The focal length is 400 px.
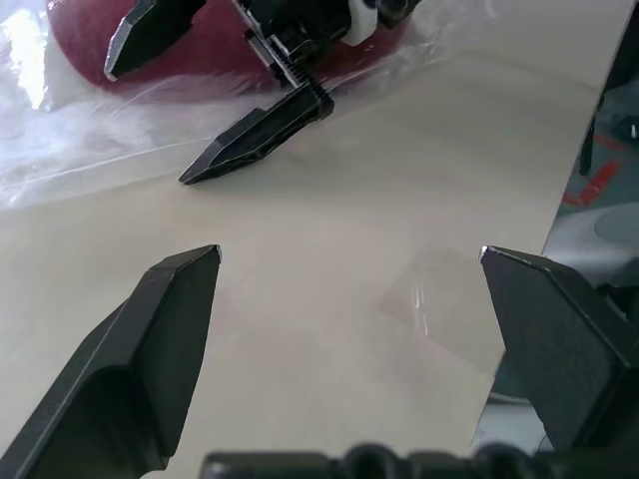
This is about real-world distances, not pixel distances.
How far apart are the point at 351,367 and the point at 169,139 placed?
152mm

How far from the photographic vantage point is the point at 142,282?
0.075 meters

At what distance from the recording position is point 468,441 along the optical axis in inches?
5.32

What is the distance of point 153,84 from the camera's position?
22.0 centimetres

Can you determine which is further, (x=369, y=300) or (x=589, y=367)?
(x=369, y=300)

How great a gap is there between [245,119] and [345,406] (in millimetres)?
138

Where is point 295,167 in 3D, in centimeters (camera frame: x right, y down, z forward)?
(-1.3, -3.9, 20.9)

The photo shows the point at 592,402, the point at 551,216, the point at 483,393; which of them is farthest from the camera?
the point at 551,216

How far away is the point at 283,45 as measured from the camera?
0.178 meters

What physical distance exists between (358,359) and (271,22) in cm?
14.9

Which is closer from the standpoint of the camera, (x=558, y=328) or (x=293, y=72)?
(x=558, y=328)

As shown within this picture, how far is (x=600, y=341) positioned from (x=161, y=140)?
0.209 m

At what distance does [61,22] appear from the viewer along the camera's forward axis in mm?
208

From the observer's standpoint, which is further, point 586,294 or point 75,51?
point 75,51

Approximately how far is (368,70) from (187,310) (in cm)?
22.7

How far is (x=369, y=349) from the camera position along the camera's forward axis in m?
0.153

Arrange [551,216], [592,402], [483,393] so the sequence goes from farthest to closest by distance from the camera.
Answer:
[551,216], [483,393], [592,402]

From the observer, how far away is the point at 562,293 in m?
0.072

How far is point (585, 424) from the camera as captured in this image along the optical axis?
0.063m

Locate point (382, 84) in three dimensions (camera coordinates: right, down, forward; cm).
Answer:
(4.1, -10.1, 25.4)

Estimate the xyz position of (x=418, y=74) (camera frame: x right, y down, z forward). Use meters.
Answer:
(0.067, -0.112, 0.263)

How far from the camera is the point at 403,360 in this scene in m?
0.151

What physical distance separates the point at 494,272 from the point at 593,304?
3.0cm
